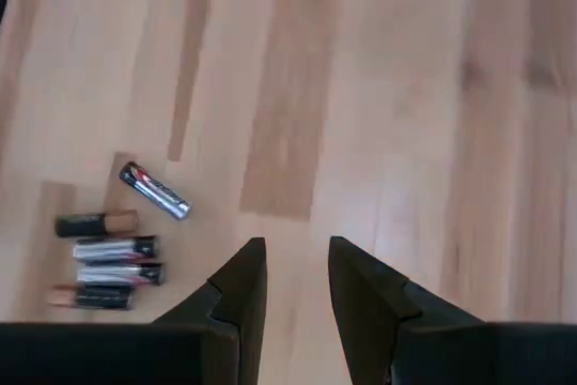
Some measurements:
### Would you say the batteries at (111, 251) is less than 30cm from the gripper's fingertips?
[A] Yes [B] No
A

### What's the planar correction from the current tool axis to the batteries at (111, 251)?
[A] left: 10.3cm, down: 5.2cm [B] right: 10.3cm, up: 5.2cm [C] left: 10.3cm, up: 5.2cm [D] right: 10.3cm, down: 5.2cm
A

